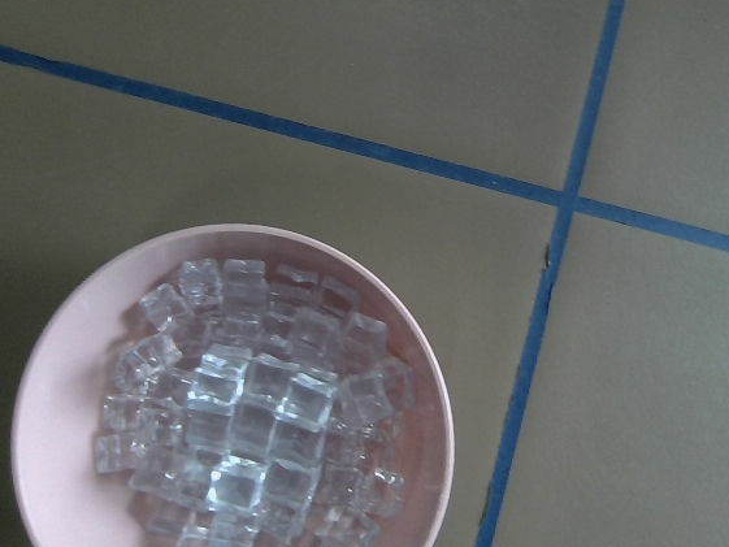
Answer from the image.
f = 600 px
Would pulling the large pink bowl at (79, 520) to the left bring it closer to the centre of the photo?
no
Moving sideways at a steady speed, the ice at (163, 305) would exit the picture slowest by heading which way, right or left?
right
